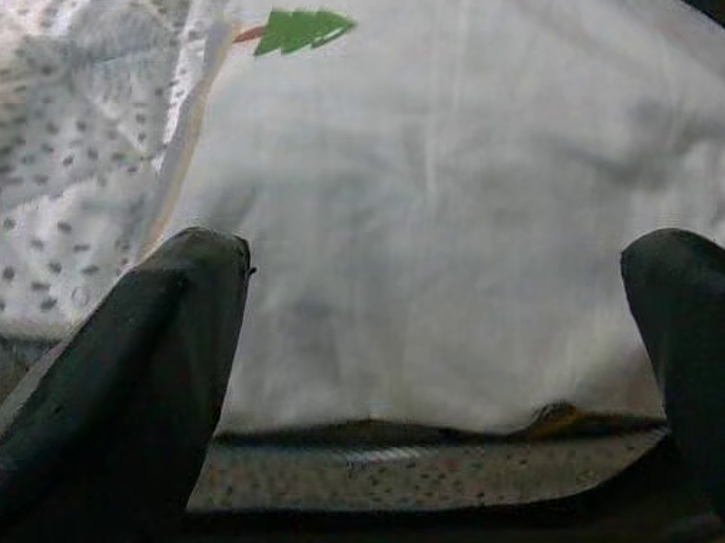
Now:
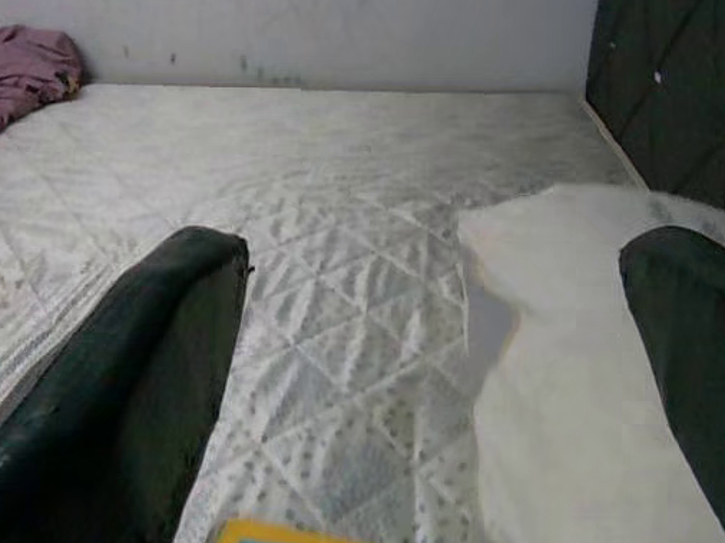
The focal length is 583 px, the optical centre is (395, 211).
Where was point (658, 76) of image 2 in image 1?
out of view
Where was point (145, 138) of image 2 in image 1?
out of view
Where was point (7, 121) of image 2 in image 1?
out of view
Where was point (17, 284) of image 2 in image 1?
out of view
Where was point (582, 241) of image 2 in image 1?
out of view
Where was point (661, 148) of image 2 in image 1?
out of view
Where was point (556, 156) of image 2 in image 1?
out of view
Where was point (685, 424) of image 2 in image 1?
on the gripper
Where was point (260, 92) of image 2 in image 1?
out of view
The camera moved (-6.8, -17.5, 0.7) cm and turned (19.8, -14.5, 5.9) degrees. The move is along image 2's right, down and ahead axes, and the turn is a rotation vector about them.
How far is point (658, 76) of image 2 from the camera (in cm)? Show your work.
Match in image 1: out of view, so can't triangulate
Depth ≈ 92.0 cm
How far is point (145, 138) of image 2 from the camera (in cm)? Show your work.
Match in image 1: out of view, so can't triangulate
Depth ≈ 114.2 cm
